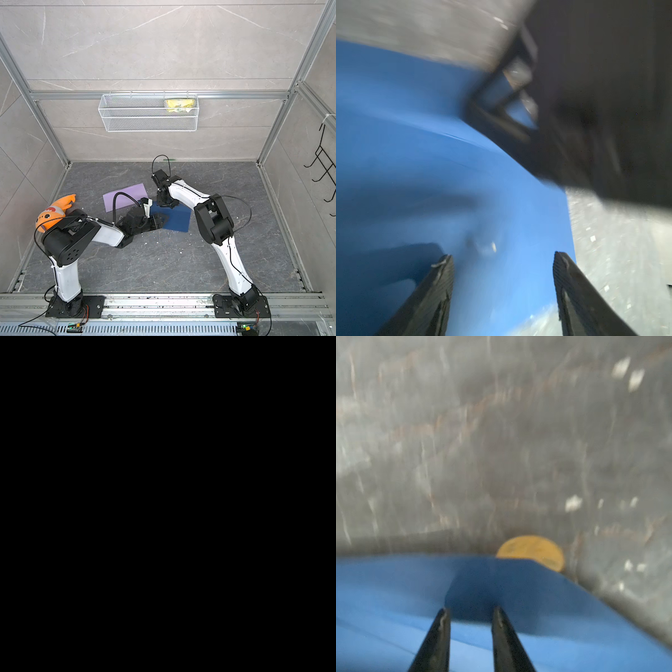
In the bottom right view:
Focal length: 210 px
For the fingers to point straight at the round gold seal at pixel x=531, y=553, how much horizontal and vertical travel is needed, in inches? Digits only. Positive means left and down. -1.0, -1.0
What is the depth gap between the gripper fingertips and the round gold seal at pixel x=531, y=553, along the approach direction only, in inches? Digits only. 0.5
